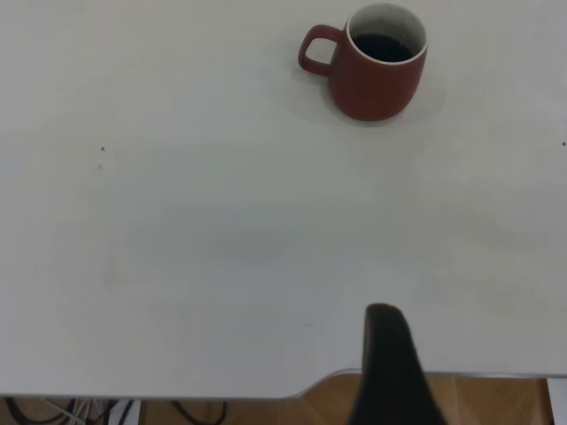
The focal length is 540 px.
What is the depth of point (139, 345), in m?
0.47
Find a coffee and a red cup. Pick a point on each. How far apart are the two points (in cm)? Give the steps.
Coffee: pixel (383, 48), depth: about 56.9 cm
Red cup: pixel (370, 88), depth: about 53.4 cm
Difference in the image plane: about 5.4 cm
Depth difference = 56.9 - 53.4 = 3.5 cm
Distance = sqrt(difference in the image plane^2 + depth difference^2) = sqrt(5.4^2 + 3.5^2) = 6.4 cm
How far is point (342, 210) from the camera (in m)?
0.54
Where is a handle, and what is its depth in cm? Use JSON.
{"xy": [320, 31], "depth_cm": 54.7}
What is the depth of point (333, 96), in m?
0.60
